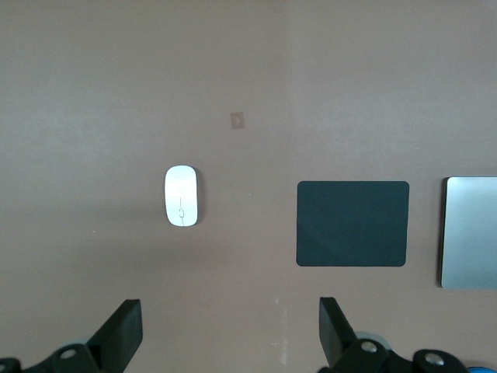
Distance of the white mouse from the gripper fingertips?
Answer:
0.419 metres
